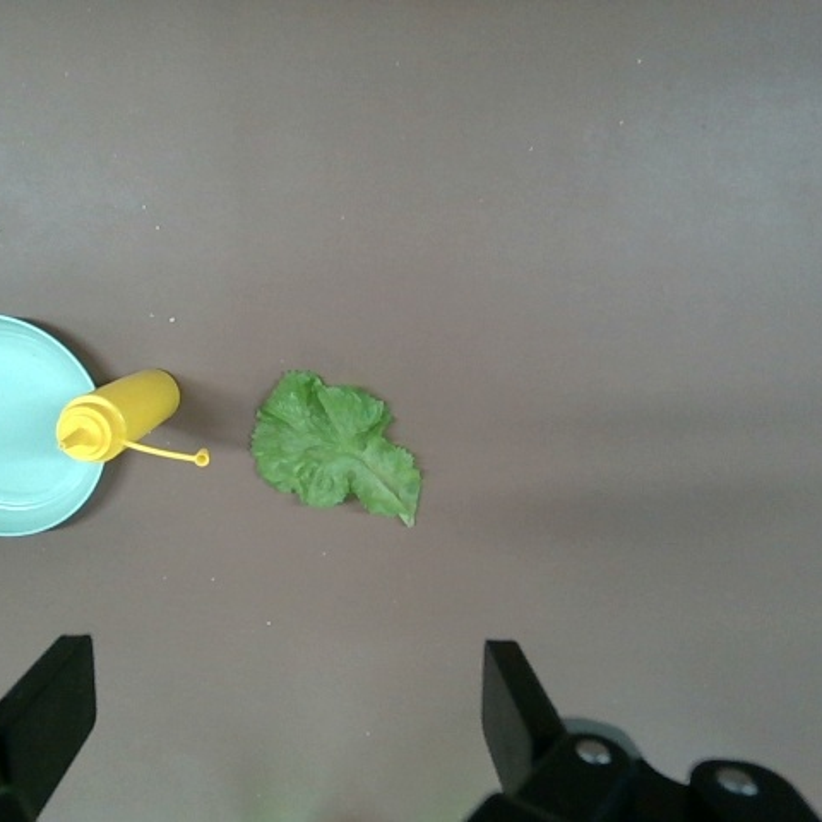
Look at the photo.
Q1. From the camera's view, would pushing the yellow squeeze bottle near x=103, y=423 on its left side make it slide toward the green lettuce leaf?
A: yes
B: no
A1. A

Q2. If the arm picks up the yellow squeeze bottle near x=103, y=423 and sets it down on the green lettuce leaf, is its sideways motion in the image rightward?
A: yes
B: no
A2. A

